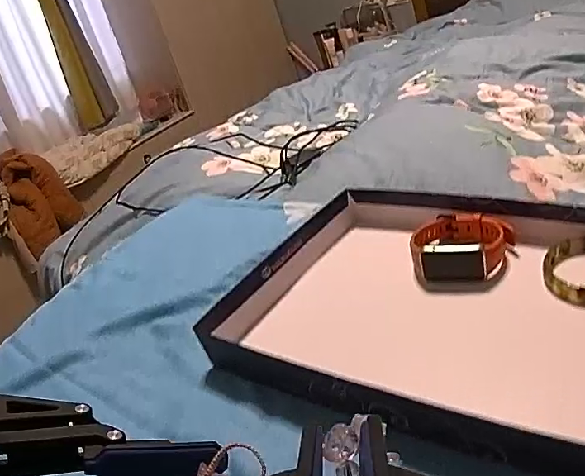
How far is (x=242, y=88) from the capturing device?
9.241 ft

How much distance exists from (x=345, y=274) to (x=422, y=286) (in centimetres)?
6.3

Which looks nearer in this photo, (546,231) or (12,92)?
(546,231)

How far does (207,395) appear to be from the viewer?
30.1 centimetres

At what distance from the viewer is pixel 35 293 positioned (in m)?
2.02

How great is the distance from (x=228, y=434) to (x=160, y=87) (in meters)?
2.65

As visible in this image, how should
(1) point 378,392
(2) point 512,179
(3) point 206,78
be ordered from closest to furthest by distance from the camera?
(1) point 378,392, (2) point 512,179, (3) point 206,78

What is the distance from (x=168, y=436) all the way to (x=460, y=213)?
0.835 feet

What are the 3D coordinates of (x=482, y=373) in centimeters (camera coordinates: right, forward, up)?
(9.9, 24.6, -6.9)

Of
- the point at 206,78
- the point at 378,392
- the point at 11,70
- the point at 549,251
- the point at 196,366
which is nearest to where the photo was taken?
the point at 378,392

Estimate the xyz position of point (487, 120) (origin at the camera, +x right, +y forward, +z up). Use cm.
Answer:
(27.0, 67.1, 17.4)

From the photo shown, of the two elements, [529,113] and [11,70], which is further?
[11,70]

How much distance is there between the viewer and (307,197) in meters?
0.64

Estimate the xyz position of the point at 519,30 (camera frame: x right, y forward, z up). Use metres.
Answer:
(0.574, 1.163, 0.565)

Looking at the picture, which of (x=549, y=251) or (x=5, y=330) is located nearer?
(x=549, y=251)

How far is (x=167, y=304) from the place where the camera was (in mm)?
395

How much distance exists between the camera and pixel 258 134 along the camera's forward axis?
1132 mm

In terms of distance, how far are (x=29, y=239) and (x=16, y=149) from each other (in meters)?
0.67

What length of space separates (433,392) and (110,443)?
161 mm

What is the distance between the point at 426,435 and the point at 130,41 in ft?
9.29

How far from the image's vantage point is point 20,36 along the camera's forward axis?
2210mm

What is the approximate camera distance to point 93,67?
2448 mm

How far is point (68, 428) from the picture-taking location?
0.19 m
